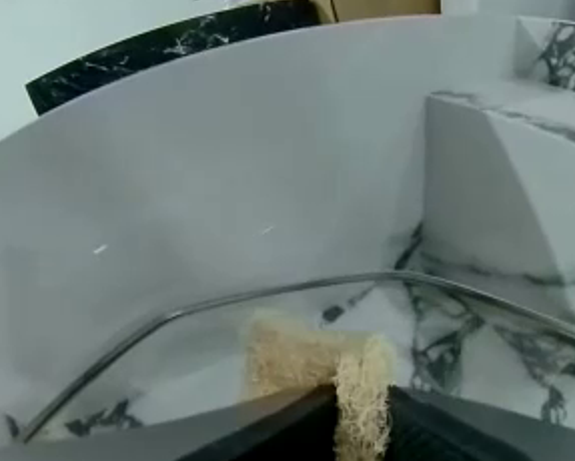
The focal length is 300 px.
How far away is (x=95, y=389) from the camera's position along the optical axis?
0.563 ft

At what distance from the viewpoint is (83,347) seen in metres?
0.150

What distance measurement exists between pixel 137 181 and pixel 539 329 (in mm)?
205

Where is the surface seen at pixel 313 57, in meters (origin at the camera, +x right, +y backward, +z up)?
(0.009, -0.118, 0.073)

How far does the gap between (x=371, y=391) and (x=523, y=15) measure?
0.669m

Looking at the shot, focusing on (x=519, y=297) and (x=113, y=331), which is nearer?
(x=519, y=297)

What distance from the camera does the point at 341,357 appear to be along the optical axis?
100 millimetres

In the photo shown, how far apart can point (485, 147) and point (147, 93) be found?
144 millimetres

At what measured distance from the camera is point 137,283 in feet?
0.477

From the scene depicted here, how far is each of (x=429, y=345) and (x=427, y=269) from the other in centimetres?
6.5

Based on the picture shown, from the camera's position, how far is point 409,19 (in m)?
0.119

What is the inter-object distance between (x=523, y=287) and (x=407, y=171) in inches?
3.66

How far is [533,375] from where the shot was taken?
0.125 metres

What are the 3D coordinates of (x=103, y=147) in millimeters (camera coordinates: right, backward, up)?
(-72, -111, 31)

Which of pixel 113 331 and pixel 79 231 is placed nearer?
pixel 79 231

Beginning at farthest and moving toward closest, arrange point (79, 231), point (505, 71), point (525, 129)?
point (505, 71) → point (79, 231) → point (525, 129)

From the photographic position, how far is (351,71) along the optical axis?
0.413 feet

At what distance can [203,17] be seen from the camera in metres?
0.449

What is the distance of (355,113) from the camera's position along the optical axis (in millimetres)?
138

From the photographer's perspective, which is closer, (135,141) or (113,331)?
(135,141)

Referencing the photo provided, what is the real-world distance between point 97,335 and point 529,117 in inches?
9.26

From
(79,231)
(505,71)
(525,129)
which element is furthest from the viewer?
(505,71)

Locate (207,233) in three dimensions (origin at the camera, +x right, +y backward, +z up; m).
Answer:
(-0.038, -0.146, -0.001)
